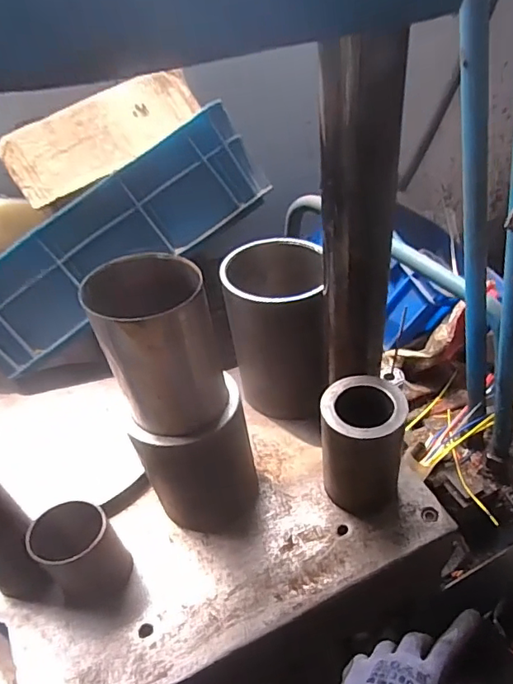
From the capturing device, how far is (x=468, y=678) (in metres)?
0.711

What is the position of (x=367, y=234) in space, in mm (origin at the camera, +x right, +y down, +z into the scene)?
(101, -89, 465)

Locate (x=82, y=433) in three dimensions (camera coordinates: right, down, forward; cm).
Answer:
(-22.7, 13.1, 72.3)

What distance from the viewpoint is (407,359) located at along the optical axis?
811 mm

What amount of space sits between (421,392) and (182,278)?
486 mm

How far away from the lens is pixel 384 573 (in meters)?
0.754

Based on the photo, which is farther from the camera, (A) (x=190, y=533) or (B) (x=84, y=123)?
(B) (x=84, y=123)

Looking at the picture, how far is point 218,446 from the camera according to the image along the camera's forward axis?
542 mm

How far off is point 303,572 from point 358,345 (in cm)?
25.1

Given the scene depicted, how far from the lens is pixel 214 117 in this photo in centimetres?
72.2

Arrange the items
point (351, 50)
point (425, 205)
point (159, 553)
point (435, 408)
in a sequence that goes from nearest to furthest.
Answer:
point (351, 50), point (159, 553), point (435, 408), point (425, 205)

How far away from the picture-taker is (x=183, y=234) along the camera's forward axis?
745 mm

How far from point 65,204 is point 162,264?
1.085 feet

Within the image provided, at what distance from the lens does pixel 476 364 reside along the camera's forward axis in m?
0.649

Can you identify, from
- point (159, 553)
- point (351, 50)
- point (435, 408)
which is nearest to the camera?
point (351, 50)

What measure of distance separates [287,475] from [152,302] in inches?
10.71

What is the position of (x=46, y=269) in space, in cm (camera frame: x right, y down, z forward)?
(-25.1, -7.7, 72.5)

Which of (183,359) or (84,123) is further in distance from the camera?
(84,123)

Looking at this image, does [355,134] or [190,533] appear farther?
[190,533]

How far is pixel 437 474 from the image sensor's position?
680mm

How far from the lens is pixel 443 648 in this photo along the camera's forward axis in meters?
0.388

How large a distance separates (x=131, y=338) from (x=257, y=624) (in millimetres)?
296

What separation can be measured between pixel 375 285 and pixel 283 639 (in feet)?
1.960
